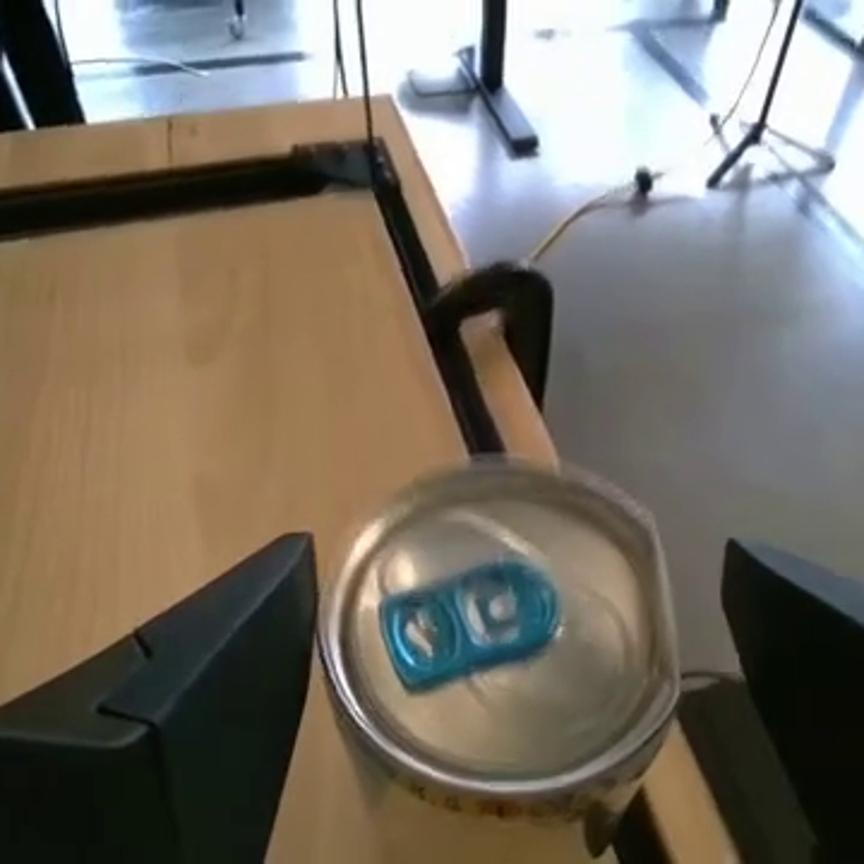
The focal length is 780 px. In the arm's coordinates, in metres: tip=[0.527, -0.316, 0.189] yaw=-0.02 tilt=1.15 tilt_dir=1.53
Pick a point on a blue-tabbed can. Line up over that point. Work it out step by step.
Blue-tabbed can: at (500, 627)
Going straight down, the gripper lands at: (533, 608)
Offset right in the image ≈ -0.005 m
Offset up in the image ≈ -0.002 m
Image right, in the arm's axes = (cos(yaw), sin(yaw)) = (cos(-0.02), sin(-0.02)) = (1.000, -0.020)
Image up, in the arm's axes = (-sin(yaw), cos(yaw)) = (0.020, 1.000)
Move = offset right × image right + offset up × image up = -0.005 × (1.000, -0.020) + (-0.002) × (0.020, 1.000) = (-0.005, -0.002) m
New position = tip + move = (0.527, -0.316) + (-0.005, -0.002) = (0.522, -0.318) m
Distance to move = √((-0.005)² + (-0.002)²) = 0.005 m
Lined up before the move (within 0.02 m)? 0.005 < 0.02, so yes
